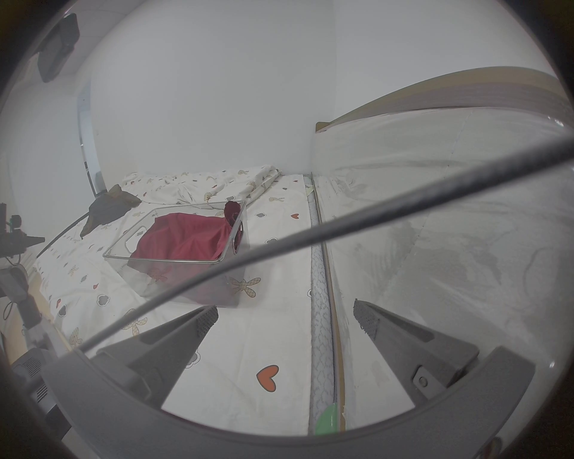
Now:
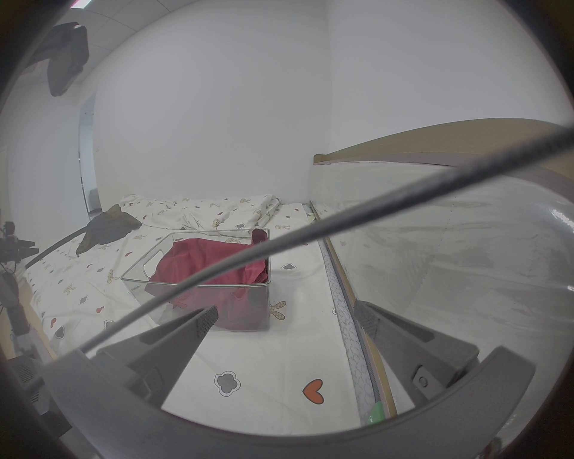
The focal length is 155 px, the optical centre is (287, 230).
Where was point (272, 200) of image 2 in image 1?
[270, 171]
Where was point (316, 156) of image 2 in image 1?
[318, 124]
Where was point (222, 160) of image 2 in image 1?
[219, 131]
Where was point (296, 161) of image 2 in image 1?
[297, 129]
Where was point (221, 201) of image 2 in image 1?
[219, 174]
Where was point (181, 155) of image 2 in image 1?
[178, 130]
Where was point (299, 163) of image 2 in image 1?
[300, 131]
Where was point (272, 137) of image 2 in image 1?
[271, 104]
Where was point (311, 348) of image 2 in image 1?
[275, 331]
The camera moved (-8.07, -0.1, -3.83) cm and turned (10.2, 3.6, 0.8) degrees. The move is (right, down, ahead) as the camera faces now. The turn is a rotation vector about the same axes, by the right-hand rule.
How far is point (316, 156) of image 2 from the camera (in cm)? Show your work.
In image 1: (318, 124)
Lens distortion: too large to triangulate
Depth: about 116.9 cm
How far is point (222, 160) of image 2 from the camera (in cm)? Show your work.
In image 1: (219, 131)
Lens distortion: too large to triangulate
Depth: about 119.3 cm
